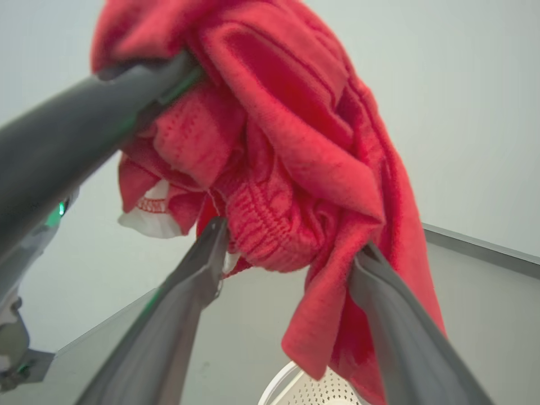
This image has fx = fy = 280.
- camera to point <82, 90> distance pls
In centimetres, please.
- about 7.4cm
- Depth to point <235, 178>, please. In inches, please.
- about 4.0in
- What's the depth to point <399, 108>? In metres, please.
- about 0.676m
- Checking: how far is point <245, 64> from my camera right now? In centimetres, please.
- about 8.5cm
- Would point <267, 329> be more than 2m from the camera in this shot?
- no
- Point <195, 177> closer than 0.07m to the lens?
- no
